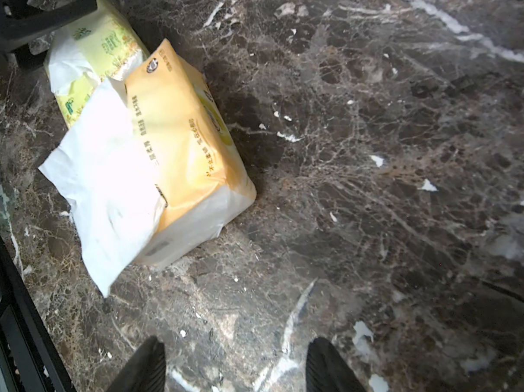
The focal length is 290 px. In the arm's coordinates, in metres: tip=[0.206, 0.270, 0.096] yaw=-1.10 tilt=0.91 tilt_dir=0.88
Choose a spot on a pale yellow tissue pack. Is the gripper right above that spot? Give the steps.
Pale yellow tissue pack: at (205, 185)
Going straight down, the gripper lands at: (301, 325)
Error right in the image: about -0.034 m
Error up in the image: about 0.069 m
Image right, in the arm's axes = (cos(yaw), sin(yaw)) = (cos(-1.10), sin(-1.10)) = (0.454, -0.891)
Image up, in the arm's axes = (-sin(yaw), cos(yaw)) = (0.891, 0.454)
Move = error right * image right + error up * image up = -0.034 * (0.454, -0.891) + 0.069 * (0.891, 0.454) = (0.046, 0.062) m
New position = tip + move = (0.206, 0.270) + (0.046, 0.062) = (0.252, 0.332) m
Length of the move = sqrt(0.046^2 + 0.062^2) = 0.077 m
Lined up (within 0.02 m)? 0.077 >= 0.02, so no
